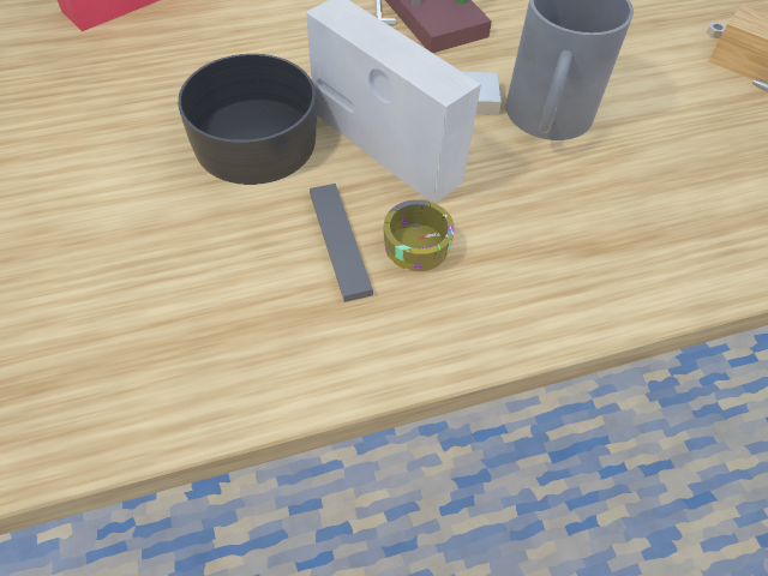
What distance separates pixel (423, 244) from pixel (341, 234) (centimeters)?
6.6cm
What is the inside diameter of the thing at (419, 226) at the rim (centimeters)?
4.6cm
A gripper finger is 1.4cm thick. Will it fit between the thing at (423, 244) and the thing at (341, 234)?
yes
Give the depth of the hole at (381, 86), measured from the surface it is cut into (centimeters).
0.4cm
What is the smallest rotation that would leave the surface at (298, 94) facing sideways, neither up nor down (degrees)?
3 deg
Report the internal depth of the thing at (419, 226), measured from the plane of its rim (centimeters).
2.2cm
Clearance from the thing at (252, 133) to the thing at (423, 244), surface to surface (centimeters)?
10.2cm
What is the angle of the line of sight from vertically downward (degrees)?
35 deg
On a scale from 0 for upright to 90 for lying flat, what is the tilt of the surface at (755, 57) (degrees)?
0 deg
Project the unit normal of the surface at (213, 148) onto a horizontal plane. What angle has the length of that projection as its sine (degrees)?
89 deg
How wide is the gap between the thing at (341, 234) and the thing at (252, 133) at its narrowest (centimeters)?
2.9cm
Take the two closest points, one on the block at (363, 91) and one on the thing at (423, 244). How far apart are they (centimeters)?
2.0cm
